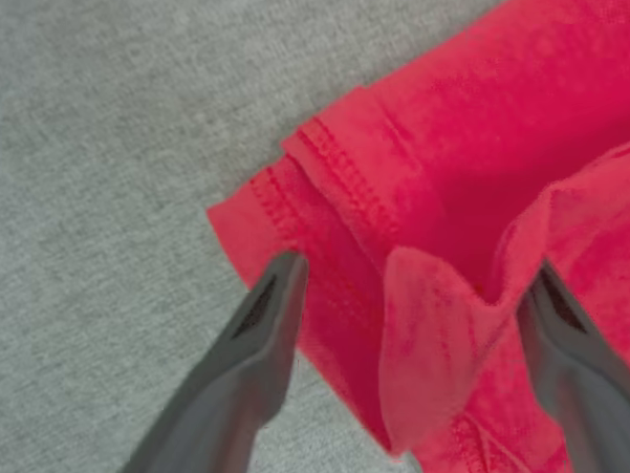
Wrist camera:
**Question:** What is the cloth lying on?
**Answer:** The red cloth is lying on a grey, fabric-like surface.

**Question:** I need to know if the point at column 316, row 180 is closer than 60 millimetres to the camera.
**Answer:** no

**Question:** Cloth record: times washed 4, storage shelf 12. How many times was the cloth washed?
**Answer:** 4 times

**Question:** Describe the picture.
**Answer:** Two grey gripper fingers reach over a crumpled, folded red cloth with stitched hems on a grey textured surface.

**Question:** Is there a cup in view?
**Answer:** No, there isn't.

